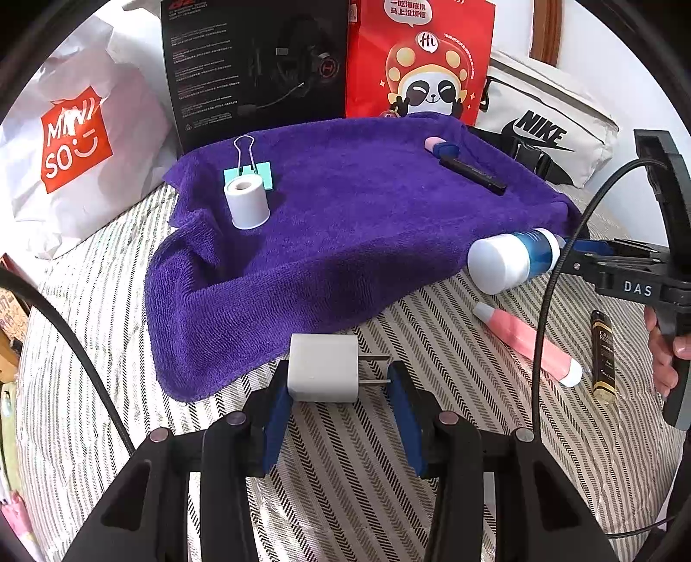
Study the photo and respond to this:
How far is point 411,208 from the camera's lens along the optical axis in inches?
7.83

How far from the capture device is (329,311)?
0.421ft

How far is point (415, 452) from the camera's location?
0.07 m

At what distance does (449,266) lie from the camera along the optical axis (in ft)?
0.50

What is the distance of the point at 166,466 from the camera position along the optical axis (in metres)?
0.05

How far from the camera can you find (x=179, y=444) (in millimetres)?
64

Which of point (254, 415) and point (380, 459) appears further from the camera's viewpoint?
point (380, 459)

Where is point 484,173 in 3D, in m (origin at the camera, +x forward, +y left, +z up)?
(0.232, -0.156, 0.136)

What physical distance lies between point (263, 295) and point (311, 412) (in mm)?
57

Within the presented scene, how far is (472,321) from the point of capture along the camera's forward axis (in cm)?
14.4

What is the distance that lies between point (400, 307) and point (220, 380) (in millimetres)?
105

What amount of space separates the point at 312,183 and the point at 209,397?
18.7 cm

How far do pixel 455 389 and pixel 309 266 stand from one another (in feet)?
0.31

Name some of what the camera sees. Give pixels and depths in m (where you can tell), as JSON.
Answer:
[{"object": "black headset box", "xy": [255, 65]}, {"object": "red panda bag", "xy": [418, 61]}, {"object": "black stick", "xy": [472, 173], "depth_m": 0.235}, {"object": "pink tube", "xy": [526, 344], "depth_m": 0.124}, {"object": "white tape roll", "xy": [245, 203], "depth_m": 0.163}, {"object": "white Miniso bag", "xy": [78, 143]}]

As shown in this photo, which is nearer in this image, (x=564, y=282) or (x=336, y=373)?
(x=336, y=373)

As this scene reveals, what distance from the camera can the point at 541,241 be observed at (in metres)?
0.14

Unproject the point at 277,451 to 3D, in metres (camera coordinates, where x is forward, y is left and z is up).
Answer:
(0.076, 0.021, -0.051)

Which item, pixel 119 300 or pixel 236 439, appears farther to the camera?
pixel 119 300
